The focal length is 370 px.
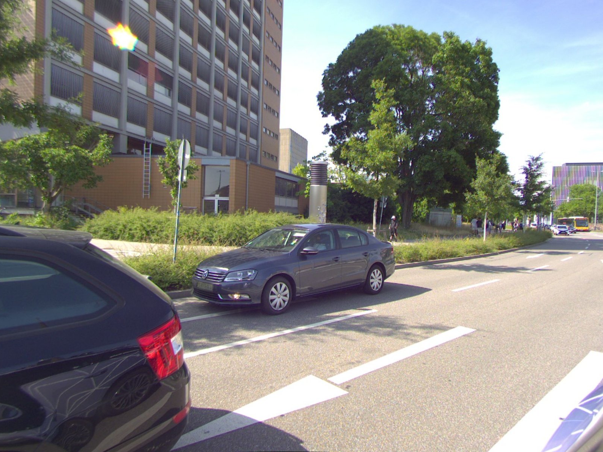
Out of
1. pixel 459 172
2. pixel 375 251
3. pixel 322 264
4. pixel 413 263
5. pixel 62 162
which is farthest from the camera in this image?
pixel 459 172

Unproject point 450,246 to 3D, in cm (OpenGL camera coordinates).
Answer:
(645, -83, -1649)

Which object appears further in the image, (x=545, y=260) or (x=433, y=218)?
(x=433, y=218)

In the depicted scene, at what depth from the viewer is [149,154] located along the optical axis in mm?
25555

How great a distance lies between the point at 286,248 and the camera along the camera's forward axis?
6617mm

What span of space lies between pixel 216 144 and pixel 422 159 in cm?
2538

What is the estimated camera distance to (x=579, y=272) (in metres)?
12.4

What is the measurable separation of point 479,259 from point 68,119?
51.8ft

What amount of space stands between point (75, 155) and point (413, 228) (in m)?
27.1

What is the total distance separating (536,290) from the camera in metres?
8.77

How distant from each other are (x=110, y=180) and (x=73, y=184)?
360cm

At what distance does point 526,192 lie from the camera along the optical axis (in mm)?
30785

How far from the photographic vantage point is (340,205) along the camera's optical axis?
3991cm

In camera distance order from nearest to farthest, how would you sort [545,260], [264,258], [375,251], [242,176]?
[264,258] < [375,251] < [545,260] < [242,176]

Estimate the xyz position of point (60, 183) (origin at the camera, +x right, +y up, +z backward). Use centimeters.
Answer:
(-1561, 264, -2359)

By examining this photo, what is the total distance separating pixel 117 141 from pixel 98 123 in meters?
26.6

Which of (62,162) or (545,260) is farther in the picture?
(62,162)

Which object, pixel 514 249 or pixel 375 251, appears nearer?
pixel 375 251

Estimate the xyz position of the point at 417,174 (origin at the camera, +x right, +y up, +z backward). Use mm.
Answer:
(9380, 4068, -30846)

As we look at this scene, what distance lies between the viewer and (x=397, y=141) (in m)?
12.5

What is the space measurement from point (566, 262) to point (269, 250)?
1435 cm

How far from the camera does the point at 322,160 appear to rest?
24670mm

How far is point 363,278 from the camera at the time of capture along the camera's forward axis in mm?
7569
